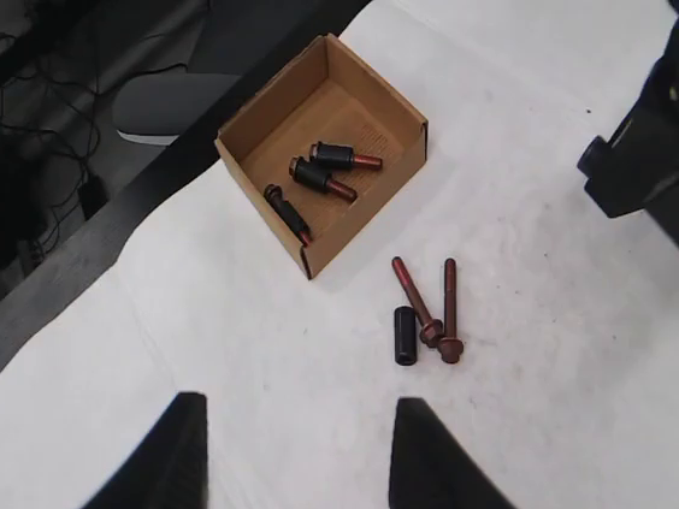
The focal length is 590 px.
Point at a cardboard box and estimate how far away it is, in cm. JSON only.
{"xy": [326, 96], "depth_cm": 58.7}
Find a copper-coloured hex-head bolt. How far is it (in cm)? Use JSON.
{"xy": [450, 345], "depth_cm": 42.2}
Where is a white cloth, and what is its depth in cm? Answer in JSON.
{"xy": [560, 397], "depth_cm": 39.8}
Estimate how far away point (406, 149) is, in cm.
52.7
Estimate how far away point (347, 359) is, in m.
0.450
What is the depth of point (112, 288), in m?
0.544
